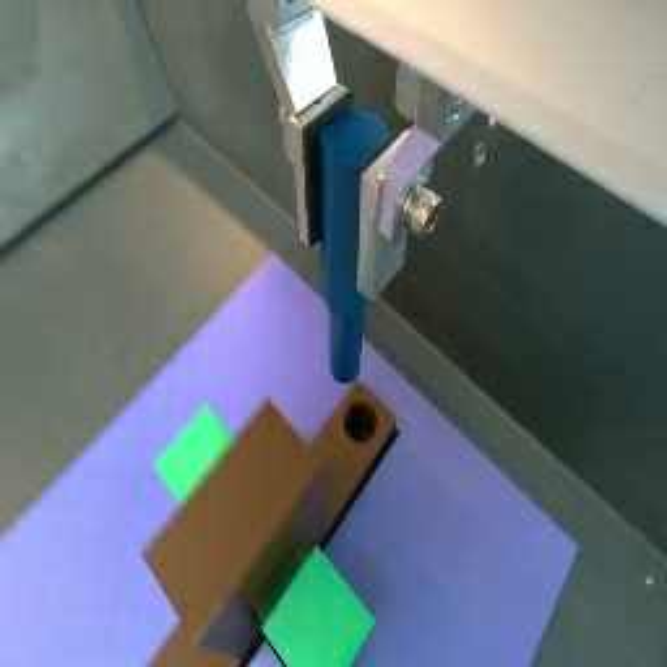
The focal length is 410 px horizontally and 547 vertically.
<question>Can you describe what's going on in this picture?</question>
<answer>A metal gripper is holding a blue peg upright above a brown piece with a round hole in it. The brown piece sits with a larger brown block and green pieces on a purple-blue sheet, inside a grey bin-like space.</answer>
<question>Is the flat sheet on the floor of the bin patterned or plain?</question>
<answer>It's a plain purple-blue sheet with no visible pattern.</answer>
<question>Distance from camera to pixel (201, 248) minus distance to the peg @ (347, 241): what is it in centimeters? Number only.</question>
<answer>23.3</answer>
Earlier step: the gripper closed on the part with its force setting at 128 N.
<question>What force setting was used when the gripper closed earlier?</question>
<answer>The force setting was 128 N.</answer>
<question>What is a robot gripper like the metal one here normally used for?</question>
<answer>It's normally used to grasp, hold and move objects.</answer>
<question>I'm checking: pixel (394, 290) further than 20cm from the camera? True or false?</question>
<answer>true</answer>
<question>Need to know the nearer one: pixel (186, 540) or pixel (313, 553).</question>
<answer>pixel (186, 540)</answer>
